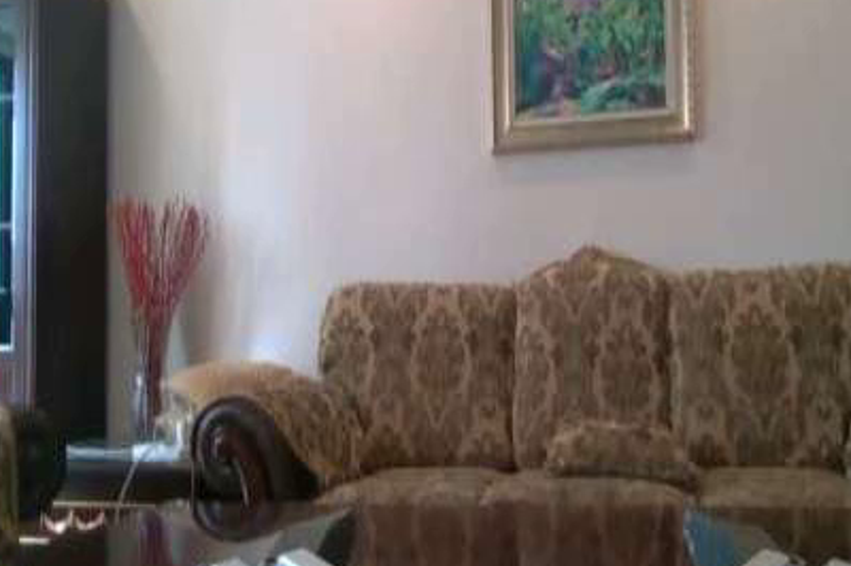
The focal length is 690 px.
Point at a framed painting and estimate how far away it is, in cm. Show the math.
Pixel: (590, 5)
Opposite edges: (493, 40), (690, 33)
Size in pixels = √((690 − 493)² + (40 − 33)²) = 197 px
Physical size ≈ 78.6 cm
Distance from the camera = focal length × physical size / size in pixels = 690 × 78.6 / 197 = 275.3 cm
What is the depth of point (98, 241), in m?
3.08
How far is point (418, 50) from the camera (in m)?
2.92
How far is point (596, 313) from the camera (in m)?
2.44
